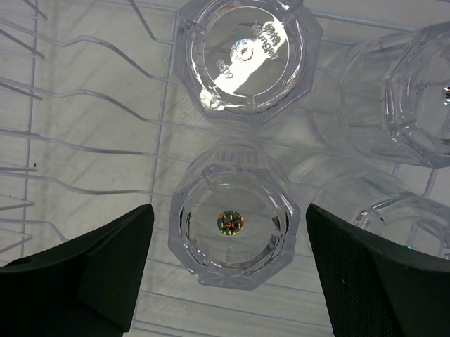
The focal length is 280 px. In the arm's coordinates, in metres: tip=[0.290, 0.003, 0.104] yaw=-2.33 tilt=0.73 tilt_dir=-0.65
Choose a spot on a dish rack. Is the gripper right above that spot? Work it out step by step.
Dish rack: pixel (103, 131)
Where the gripper would land: (228, 206)
Error right in the image ≈ -0.121 m
Error up in the image ≈ 0.040 m
Image right, in the arm's axes = (cos(yaw), sin(yaw)) = (cos(-2.33), sin(-2.33)) = (-0.688, -0.725)
Image up, in the arm's axes = (-sin(yaw), cos(yaw)) = (0.725, -0.688)
Move = error right * image right + error up * image up = -0.121 * (-0.688, -0.725) + 0.040 * (0.725, -0.688) = (0.112, 0.060) m
Goal = tip + move = (0.290, 0.003) + (0.112, 0.060) = (0.402, 0.063) m
Distance to move = sqrt(0.112^2 + 0.060^2) = 0.127 m
Lined up (within 0.02 m)? 0.127 >= 0.02, so no
